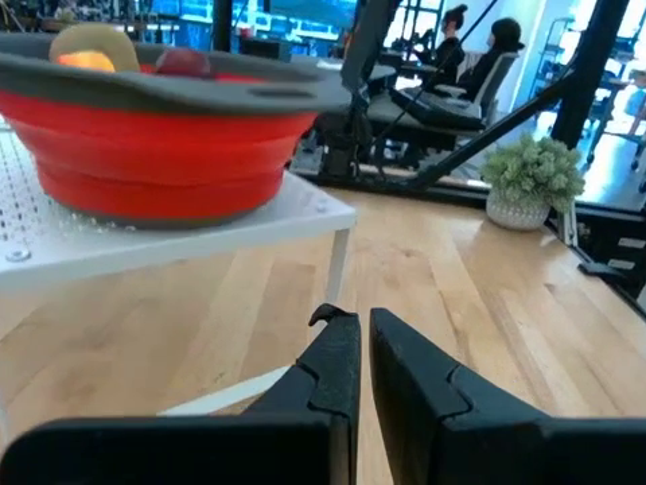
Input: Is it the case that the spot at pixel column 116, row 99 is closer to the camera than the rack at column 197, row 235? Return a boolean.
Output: True
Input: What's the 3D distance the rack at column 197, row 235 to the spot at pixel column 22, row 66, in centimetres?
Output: 10.3 centimetres or so.
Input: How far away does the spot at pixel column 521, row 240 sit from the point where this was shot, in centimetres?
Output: It's 65.3 centimetres away.
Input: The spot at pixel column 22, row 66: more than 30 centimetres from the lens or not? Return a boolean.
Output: False
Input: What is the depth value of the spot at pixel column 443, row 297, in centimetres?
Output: The camera is 47.4 centimetres from the spot at pixel column 443, row 297.
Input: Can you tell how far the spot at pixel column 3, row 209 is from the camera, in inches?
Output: Depth: 9.1 inches.
